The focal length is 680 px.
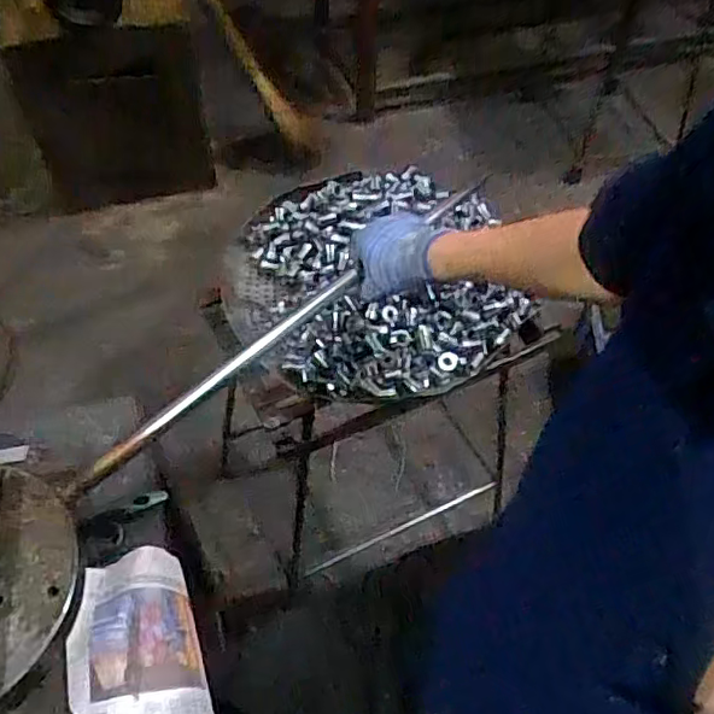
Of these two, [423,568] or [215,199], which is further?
[215,199]

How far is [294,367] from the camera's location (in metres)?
0.795

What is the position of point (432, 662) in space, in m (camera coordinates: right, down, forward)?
(0.064, 0.262, 0.582)

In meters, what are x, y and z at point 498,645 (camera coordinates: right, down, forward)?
(0.123, 0.250, 0.589)

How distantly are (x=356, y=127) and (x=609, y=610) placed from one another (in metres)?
1.891

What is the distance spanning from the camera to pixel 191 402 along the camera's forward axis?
574 mm

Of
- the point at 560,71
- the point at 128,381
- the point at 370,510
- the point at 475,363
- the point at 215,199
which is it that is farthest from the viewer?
the point at 560,71

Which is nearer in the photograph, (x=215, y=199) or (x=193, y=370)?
(x=193, y=370)

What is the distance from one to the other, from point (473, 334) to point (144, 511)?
422mm

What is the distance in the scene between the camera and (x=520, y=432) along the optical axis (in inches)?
55.65

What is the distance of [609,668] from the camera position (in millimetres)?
566

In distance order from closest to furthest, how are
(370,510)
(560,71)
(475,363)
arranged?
(475,363) → (370,510) → (560,71)

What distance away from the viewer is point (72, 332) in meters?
1.638

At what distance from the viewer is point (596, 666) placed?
57.2 cm

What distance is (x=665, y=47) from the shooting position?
7.571 feet

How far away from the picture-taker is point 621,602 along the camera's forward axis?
1.882ft

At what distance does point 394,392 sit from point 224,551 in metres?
0.749

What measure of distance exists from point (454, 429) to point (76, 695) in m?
1.077

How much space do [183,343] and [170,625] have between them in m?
1.264

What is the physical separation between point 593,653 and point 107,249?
1725 millimetres

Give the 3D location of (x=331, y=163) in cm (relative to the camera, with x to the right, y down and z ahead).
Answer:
(-8.3, -62.3, 219.0)

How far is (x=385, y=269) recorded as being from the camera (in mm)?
649

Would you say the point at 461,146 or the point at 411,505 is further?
the point at 461,146
